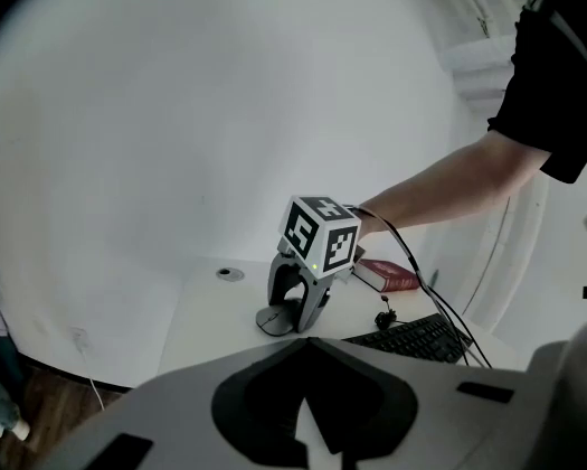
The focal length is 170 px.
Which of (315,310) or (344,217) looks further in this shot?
(315,310)

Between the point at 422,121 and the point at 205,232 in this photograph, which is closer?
the point at 205,232

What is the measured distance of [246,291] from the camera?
33.5 cm

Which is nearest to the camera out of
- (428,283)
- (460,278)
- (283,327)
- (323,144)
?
(283,327)

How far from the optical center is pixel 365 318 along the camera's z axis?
1.037 feet

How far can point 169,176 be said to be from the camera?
0.369 metres

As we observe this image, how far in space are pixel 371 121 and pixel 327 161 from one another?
0.242 m

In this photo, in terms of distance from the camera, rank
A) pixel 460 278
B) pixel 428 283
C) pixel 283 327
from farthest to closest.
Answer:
pixel 428 283 > pixel 460 278 > pixel 283 327

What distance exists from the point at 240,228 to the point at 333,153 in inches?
14.20

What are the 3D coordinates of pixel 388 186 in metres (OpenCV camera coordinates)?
(0.371, -0.199, 0.603)

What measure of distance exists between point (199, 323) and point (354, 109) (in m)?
0.693

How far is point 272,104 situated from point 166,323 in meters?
0.742

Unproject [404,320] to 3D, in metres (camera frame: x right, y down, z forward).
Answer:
(0.268, 0.204, 0.328)

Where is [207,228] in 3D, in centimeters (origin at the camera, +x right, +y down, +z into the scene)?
(-23.4, -2.0, 43.7)

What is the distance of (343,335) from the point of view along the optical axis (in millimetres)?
254

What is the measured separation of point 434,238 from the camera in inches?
33.06

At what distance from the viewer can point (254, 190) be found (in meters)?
0.454

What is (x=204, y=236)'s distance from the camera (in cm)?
43.9

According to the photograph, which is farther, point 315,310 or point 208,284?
point 208,284

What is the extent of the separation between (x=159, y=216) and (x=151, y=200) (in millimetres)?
45

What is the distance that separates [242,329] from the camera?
0.225m

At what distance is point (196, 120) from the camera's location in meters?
0.354

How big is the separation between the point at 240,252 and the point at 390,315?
1.403ft
